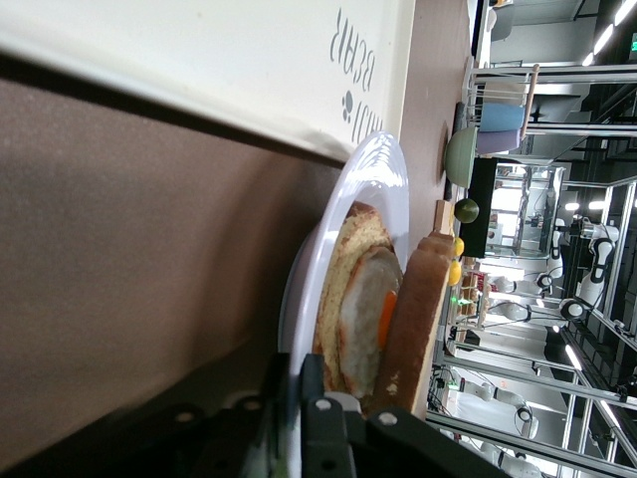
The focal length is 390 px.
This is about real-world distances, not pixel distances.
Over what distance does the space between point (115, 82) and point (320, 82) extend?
0.432 feet

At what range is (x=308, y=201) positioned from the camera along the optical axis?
0.21 meters

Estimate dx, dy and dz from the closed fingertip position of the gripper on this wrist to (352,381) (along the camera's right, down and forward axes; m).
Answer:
(0.027, 0.013, 0.045)

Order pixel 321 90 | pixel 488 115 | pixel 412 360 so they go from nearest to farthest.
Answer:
1. pixel 412 360
2. pixel 321 90
3. pixel 488 115

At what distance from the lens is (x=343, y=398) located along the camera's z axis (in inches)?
5.20

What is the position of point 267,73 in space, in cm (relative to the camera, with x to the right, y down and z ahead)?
(-2.2, -6.8, 15.5)

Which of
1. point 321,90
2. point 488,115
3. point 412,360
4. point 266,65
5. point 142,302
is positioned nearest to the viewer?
point 142,302

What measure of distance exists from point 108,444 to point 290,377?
0.06 metres

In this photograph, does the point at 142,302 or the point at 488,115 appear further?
the point at 488,115

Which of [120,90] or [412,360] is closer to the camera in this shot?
[120,90]

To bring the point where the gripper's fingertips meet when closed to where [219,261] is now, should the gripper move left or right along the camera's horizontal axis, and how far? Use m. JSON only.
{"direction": "left", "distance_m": 0.028}

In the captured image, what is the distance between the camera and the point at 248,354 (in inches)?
6.73

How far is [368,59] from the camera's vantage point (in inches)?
10.52

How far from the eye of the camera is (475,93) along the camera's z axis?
102.9cm

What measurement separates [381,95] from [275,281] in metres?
0.20

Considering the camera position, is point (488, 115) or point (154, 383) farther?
point (488, 115)

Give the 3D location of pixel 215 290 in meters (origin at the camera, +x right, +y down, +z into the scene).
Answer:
(-0.039, 0.017, 0.143)

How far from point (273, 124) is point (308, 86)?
0.129 feet

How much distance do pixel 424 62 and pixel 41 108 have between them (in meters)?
0.48

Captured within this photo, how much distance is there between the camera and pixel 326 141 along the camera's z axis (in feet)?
0.72

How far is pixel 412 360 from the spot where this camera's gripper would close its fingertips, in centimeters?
5.3

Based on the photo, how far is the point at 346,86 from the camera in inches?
9.31

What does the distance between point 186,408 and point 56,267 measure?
55 millimetres

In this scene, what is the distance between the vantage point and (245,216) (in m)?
0.15

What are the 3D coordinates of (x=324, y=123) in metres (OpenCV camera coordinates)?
(0.002, -0.066, 0.214)

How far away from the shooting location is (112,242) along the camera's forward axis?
0.329 feet

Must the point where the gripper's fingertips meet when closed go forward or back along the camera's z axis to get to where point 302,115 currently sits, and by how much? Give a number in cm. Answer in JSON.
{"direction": "forward", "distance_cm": 2.4}
